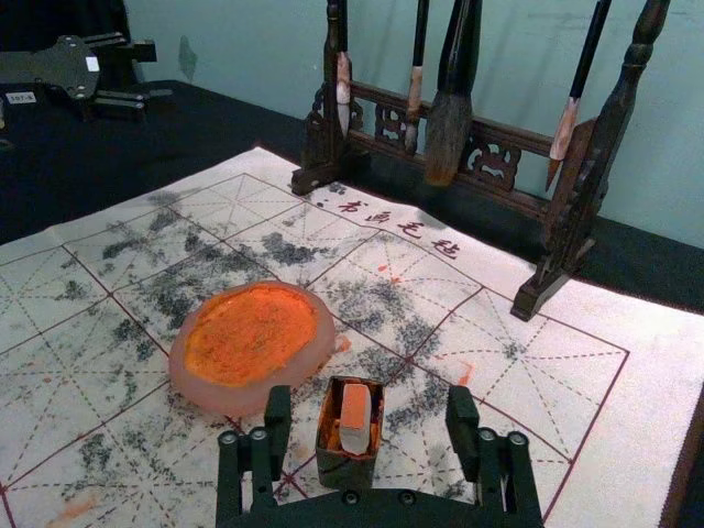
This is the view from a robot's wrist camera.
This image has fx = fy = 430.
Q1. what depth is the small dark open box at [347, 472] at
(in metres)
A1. 0.190 metres

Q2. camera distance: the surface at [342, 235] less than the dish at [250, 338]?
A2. nope

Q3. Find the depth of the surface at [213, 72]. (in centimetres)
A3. 73.9 centimetres

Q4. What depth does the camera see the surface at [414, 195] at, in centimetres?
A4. 44.1 centimetres

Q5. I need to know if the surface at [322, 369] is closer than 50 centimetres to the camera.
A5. yep

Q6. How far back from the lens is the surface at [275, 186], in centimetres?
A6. 46.2 centimetres

